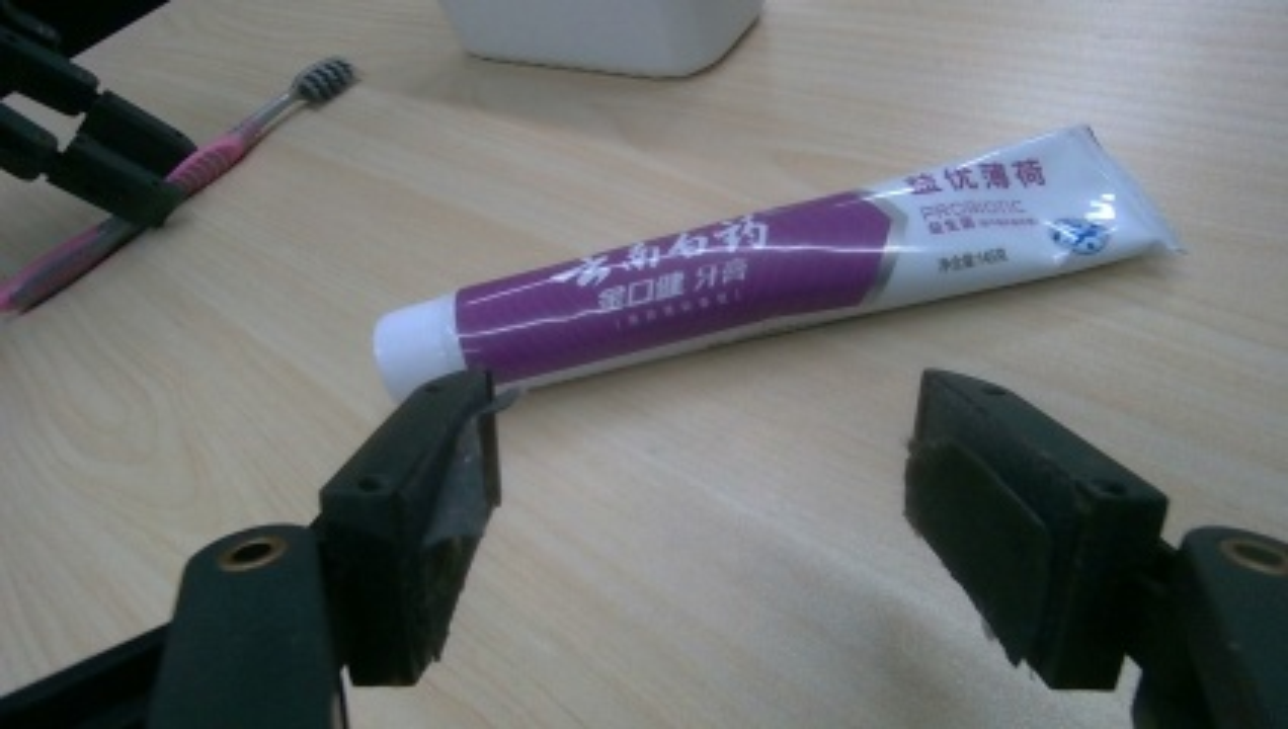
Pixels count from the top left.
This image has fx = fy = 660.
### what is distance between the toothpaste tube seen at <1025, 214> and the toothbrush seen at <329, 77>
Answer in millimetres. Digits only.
317

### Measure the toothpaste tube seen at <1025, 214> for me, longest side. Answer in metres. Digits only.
0.196

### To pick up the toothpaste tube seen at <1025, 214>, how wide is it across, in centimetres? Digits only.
3.0

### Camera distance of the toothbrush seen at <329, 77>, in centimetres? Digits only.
32.7

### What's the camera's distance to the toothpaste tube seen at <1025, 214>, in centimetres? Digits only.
16.5

